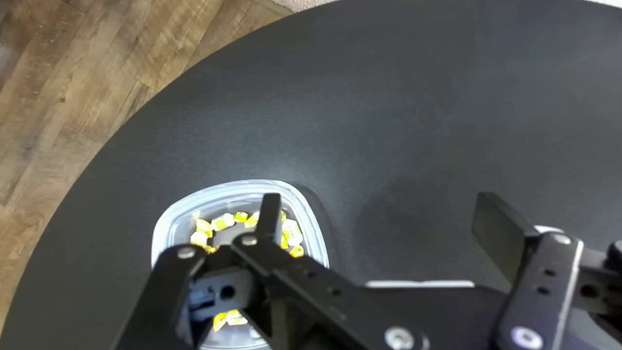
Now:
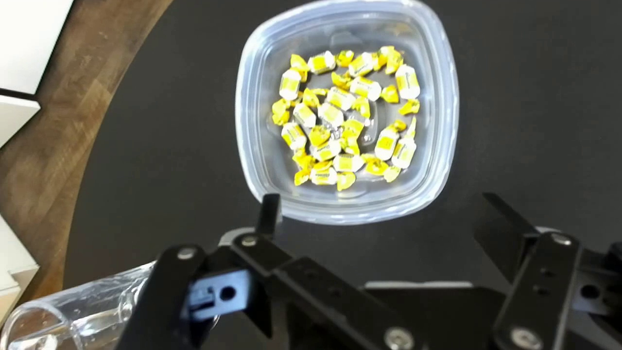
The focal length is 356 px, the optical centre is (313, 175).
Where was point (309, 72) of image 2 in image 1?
[213, 231]
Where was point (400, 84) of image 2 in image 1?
[287, 235]
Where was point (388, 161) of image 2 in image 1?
hidden
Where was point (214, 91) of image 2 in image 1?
[130, 251]
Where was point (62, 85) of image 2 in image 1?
out of view
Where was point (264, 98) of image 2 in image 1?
hidden
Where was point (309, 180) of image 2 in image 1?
[225, 322]
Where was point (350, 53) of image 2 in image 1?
[244, 214]
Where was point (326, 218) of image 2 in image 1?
out of view
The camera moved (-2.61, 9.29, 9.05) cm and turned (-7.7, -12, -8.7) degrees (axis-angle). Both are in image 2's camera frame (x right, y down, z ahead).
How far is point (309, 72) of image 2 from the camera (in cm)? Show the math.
Same point in image 1: (213, 231)
Lens distortion: small
Corrected for the turn = (213, 231) rotated by (7.7, 12, 8.7) degrees = (287, 172)
Shift in y = 172 − 72 = 100 px
Pixels from centre = 172 − 175 = -3 px
Depth = (focal length × move down − pixels from centre × move ahead) ÷ shift = (356 × 9.29 − (-3) × 9.05) ÷ 100 = (3307.24 − (-27.15)) ÷ 100 = 3334.39 ÷ 100 = 33.3 cm
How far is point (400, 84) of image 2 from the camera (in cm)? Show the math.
Same point in image 1: (287, 235)
Lens distortion: small
Corrected for the turn = (287, 235) rotated by (7.7, 12, 8.7) degrees = (356, 188)
Shift in y = 188 − 84 = 104 px
Pixels from centre = 188 − 175 = 13 px
Depth = (focal length × move down − pixels from centre × move ahead) ÷ shift = (356 × 9.29 − 13 × 9.05) ÷ 104 = (3307.24 − 117.65) ÷ 104 = 3189.59 ÷ 104 = 30.7 cm
